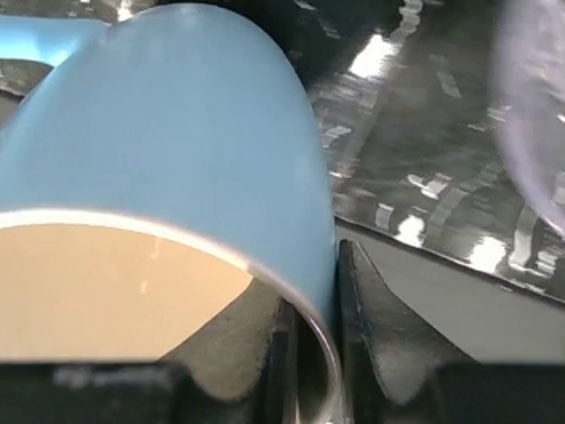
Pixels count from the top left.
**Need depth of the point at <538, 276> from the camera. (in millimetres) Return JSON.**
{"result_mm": 230}

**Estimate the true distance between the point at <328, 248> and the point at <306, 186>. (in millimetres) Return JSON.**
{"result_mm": 13}

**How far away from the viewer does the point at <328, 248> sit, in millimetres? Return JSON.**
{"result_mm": 125}

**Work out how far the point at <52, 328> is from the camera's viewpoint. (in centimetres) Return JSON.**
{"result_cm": 14.7}

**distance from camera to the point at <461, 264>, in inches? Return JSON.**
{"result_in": 9.2}

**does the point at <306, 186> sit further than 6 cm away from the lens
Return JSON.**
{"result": true}

